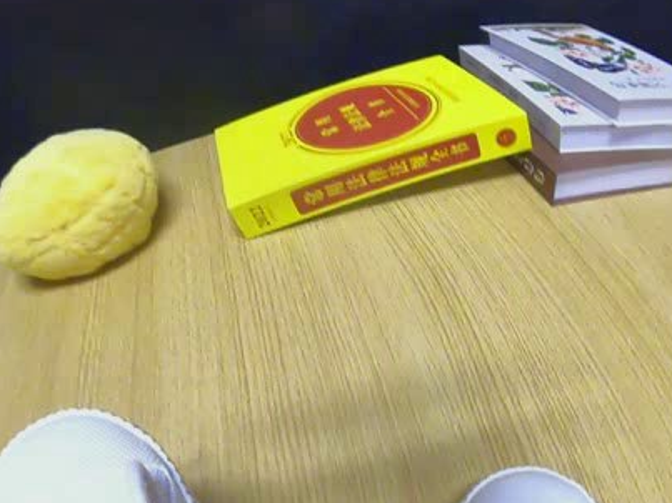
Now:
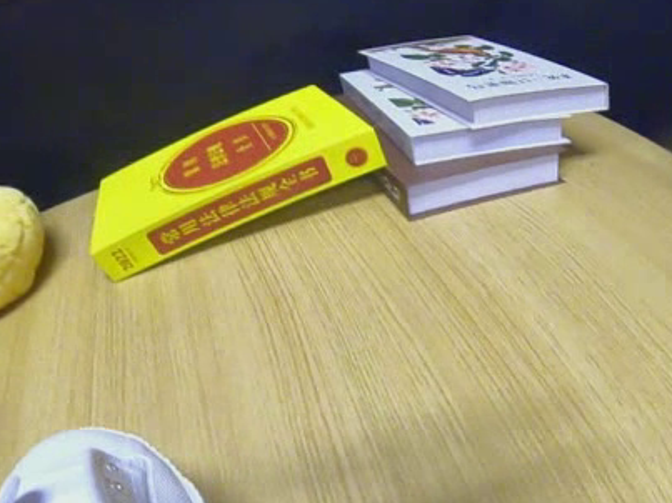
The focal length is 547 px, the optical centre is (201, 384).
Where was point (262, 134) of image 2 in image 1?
[401, 101]
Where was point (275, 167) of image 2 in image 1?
[427, 138]
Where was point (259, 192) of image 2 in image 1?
[409, 161]
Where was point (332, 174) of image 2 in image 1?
[481, 151]
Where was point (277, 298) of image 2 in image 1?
[436, 274]
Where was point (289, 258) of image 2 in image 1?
[439, 232]
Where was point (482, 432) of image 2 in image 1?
[642, 426]
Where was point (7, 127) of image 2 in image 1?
[103, 67]
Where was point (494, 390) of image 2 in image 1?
[649, 386]
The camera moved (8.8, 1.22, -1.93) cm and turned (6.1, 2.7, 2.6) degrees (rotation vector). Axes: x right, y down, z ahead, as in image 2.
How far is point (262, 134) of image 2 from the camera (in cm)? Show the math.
Same point in image 1: (401, 101)
Lens distortion: too large to triangulate
Estimated depth: about 45.9 cm
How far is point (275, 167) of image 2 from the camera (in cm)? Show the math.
Same point in image 1: (427, 138)
Lens distortion: too large to triangulate
Estimated depth: about 40.3 cm
